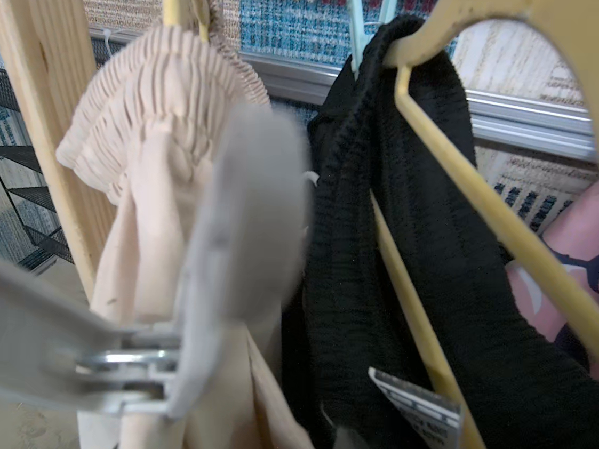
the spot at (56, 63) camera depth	6.8 in
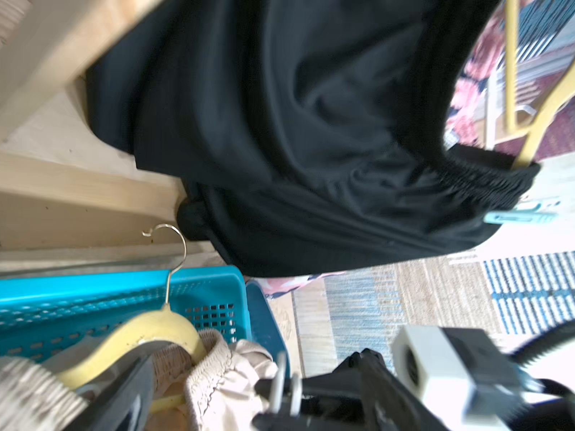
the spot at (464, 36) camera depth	7.3 in
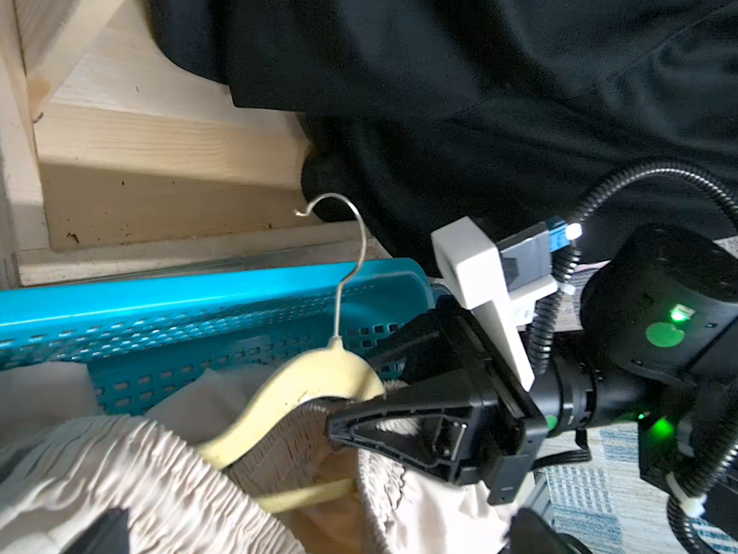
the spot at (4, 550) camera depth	4.5 in
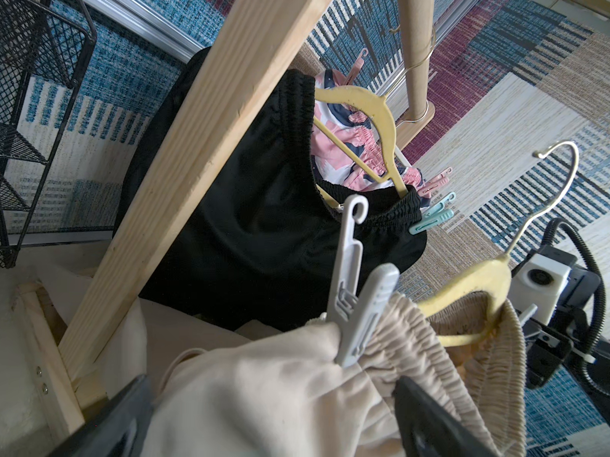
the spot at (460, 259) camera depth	29.4 in
